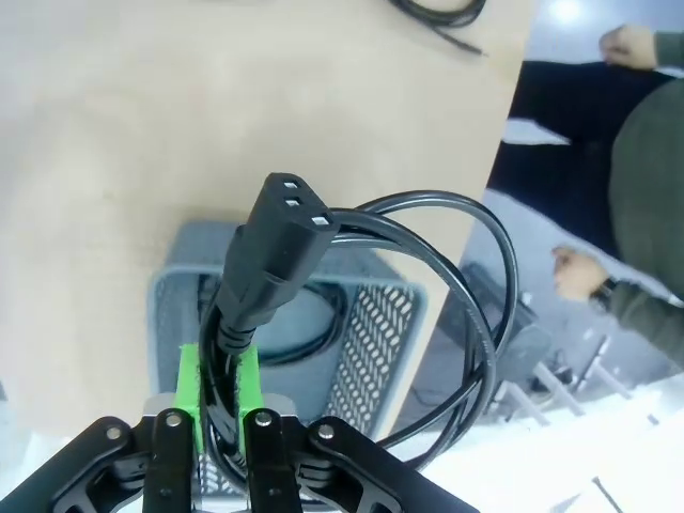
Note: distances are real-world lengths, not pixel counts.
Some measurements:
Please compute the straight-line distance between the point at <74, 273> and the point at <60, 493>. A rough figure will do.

As the crow flies, the point at <74, 273> to the point at <60, 493> is 384 mm.

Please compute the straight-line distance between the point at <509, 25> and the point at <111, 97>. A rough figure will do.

As the crow flies, the point at <509, 25> to the point at <111, 97> is 379 mm.

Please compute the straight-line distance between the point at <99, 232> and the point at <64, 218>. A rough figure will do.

As the crow flies, the point at <99, 232> to the point at <64, 218> is 44 mm.

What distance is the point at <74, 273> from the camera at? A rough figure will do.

From the viewpoint of this photo, the point at <74, 273> is 367 mm away.

